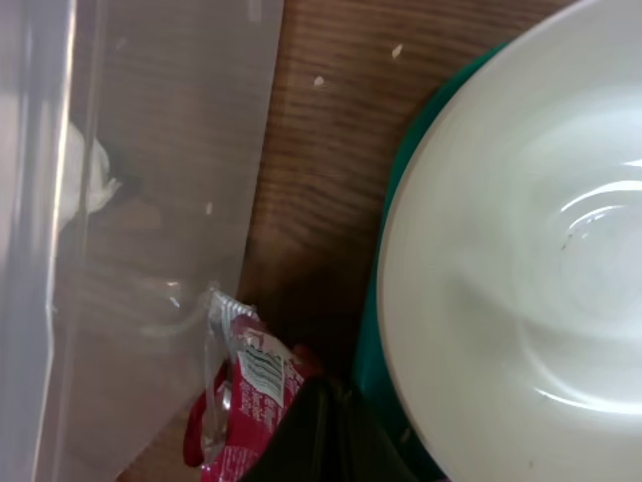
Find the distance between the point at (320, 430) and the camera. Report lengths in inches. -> 2.8 inches.
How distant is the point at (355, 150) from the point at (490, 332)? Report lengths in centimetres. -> 7.0 centimetres.
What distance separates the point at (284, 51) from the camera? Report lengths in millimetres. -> 145 millimetres.
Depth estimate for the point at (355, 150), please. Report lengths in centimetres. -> 14.1 centimetres.
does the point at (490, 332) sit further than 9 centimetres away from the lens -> Yes.
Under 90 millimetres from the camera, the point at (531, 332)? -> No.
